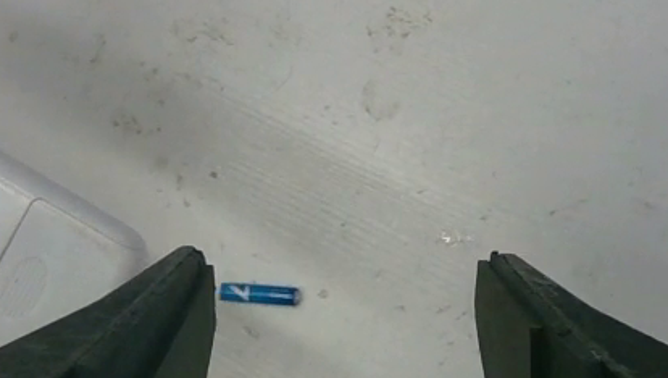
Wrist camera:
What is the distance between the camera and the surface at x=202, y=134? 16.3 inches
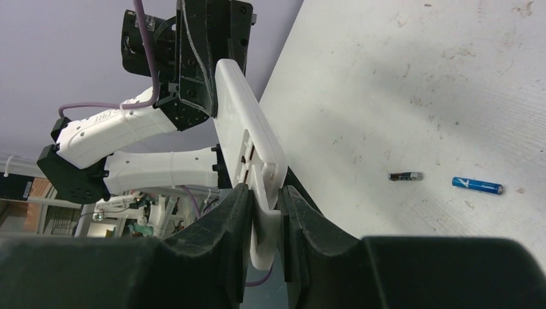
What is the distance between the camera and the surface at x=540, y=174? 9.6 inches
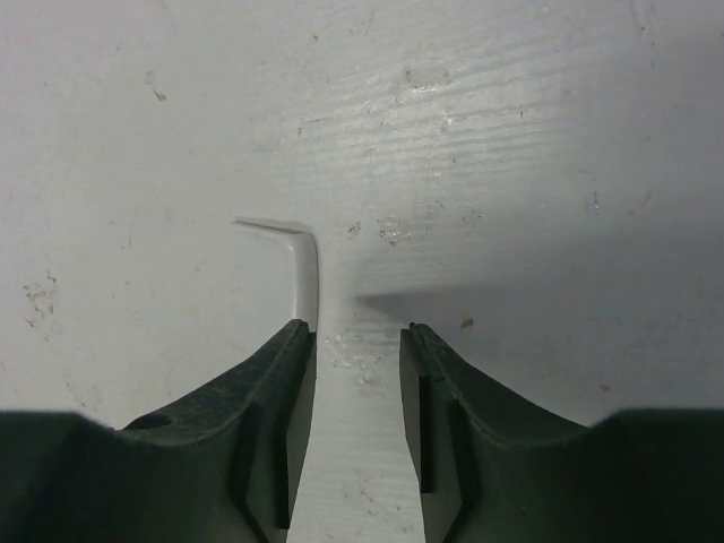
What is the distance between the camera and the surface at x=23, y=284? 9.3 inches
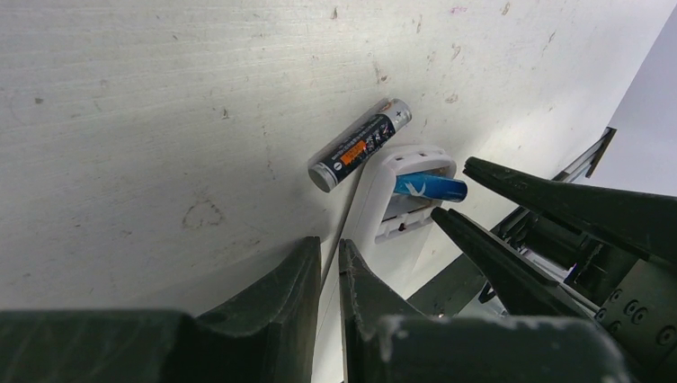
What is the distance between the camera and the surface at x=598, y=82? 14.9 inches
